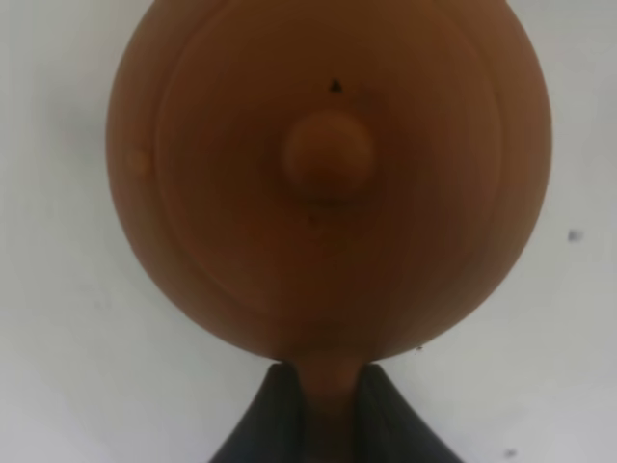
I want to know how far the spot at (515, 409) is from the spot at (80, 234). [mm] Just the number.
182
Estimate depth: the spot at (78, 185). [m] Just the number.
0.211
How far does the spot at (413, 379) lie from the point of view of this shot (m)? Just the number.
0.240
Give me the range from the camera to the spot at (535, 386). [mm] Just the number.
234
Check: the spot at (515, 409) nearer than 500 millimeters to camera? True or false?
true
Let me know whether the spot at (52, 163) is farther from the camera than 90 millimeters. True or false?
true
